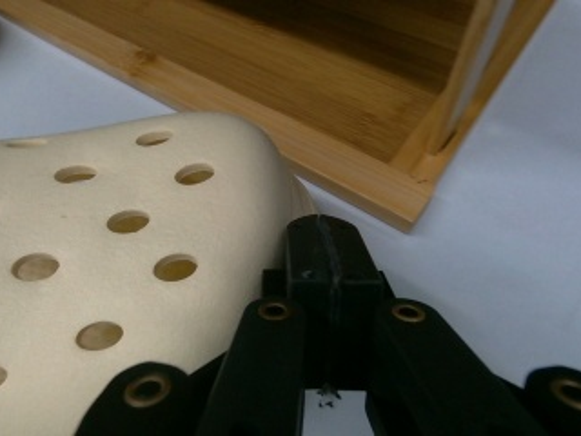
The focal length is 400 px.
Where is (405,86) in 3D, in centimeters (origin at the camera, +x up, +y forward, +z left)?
(6.4, 19.3, -5.6)

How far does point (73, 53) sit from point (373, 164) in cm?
18.9

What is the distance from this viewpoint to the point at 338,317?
0.075 meters

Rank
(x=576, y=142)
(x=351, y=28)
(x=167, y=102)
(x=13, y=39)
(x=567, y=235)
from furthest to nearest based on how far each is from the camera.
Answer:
(x=13, y=39)
(x=351, y=28)
(x=167, y=102)
(x=576, y=142)
(x=567, y=235)

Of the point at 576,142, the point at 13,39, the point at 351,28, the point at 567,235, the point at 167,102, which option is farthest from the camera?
the point at 13,39

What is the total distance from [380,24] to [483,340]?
0.170m

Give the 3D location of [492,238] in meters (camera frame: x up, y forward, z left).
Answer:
(-0.008, 0.153, -0.078)

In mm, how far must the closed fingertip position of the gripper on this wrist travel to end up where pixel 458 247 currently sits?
71

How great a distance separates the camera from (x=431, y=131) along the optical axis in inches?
6.78

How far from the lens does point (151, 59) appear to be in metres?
0.210

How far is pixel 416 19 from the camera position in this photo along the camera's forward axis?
0.218 m

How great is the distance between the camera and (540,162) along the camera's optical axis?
16.9 cm

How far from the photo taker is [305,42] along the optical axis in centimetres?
21.4

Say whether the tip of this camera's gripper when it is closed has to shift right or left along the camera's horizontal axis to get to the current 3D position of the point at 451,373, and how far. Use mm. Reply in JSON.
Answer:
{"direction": "right", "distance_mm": 18}

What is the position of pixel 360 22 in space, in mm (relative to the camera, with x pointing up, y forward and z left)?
(108, 220, -39)

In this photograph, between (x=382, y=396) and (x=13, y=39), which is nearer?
(x=382, y=396)

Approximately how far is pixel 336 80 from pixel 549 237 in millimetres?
116

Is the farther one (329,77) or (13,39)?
(13,39)

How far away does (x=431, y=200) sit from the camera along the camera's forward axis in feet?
0.537

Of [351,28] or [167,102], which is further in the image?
[351,28]

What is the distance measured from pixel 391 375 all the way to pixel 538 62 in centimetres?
19.8

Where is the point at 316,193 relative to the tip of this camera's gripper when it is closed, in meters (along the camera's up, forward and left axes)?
(0.019, 0.057, -0.006)

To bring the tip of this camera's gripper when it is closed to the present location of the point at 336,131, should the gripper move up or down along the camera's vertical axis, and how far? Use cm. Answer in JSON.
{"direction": "up", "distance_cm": 4.8}

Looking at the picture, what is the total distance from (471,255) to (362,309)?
9.3 cm

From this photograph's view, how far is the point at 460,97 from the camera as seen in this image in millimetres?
142

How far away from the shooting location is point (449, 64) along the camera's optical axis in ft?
0.651
